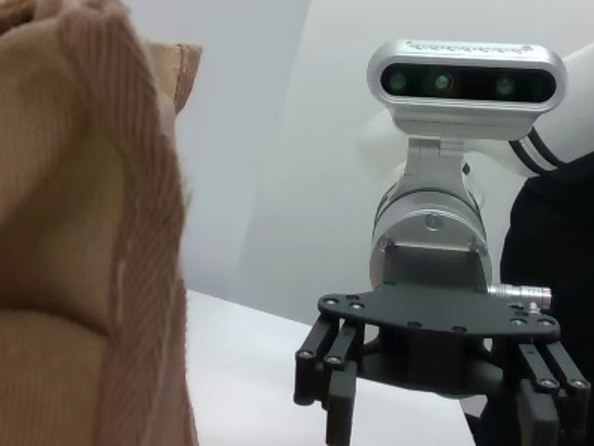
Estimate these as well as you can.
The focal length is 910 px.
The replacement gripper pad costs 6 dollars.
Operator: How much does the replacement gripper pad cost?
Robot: The replacement gripper pad costs 6 dollars.
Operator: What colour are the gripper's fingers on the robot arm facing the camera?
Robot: Black
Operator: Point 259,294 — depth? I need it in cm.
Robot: Approximately 198 centimetres
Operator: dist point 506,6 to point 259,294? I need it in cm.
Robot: Approximately 80 centimetres
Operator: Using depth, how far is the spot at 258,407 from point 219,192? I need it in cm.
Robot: Approximately 28 centimetres
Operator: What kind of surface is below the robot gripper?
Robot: A plain white surface
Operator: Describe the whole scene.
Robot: A robot arm with a dark two-fingered gripper and a silver camera unit mounted above it is on the right. On the left, a tan, fabric-like item with a woven brownish edge is very close to the camera. The background is plain and pale, with a white surface below and something black at the right edge.
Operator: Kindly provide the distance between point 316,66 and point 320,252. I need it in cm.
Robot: Approximately 40 centimetres
